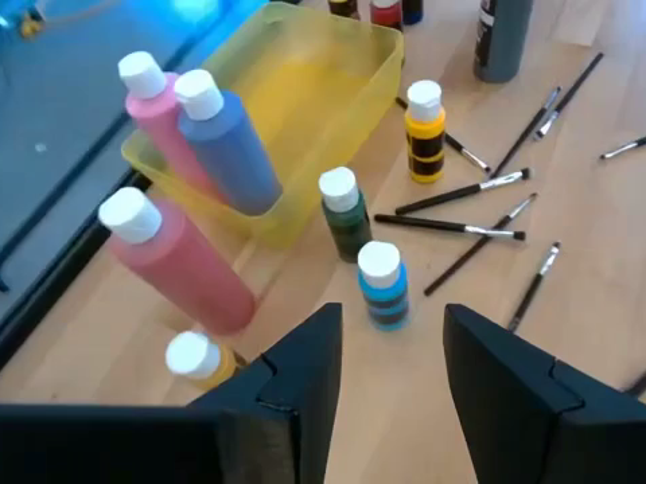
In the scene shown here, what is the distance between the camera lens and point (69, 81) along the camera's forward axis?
2127 mm

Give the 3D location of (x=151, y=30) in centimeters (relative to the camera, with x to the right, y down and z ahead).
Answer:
(-85.4, -105.9, 223.1)

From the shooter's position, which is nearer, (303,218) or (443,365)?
(443,365)

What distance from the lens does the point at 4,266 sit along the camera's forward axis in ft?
5.27

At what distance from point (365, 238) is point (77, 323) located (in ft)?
0.92

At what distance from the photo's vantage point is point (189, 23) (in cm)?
220.1

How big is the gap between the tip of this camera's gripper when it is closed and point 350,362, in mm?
249

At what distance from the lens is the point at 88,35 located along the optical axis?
2.31 metres

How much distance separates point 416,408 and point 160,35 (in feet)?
7.74

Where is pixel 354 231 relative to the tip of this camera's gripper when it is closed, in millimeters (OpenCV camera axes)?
(8, -28, 238)

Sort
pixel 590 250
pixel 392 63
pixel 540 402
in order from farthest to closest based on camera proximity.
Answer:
pixel 392 63 > pixel 590 250 > pixel 540 402

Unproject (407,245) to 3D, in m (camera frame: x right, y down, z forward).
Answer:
(0.076, 0.003, 0.389)

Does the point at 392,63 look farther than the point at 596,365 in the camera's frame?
Yes

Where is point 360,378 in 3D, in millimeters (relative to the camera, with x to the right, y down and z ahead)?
(29, 107, 338)

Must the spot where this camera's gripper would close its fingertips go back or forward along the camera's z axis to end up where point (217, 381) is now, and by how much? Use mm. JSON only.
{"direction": "forward", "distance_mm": 181}

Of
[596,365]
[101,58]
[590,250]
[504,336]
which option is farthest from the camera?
[101,58]

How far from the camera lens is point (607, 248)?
1.141 feet

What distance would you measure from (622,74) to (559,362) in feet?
1.64

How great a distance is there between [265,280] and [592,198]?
30.3cm

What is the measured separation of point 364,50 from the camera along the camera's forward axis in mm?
478

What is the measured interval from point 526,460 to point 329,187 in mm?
262

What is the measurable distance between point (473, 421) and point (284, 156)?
16.37 inches

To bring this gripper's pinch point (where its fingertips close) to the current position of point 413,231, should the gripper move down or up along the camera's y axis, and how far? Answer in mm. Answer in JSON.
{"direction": "up", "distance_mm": 29}

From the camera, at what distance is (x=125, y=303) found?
419 mm

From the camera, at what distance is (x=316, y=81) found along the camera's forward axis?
1.719 ft

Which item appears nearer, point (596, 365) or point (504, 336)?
point (504, 336)

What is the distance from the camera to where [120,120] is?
1.91 meters
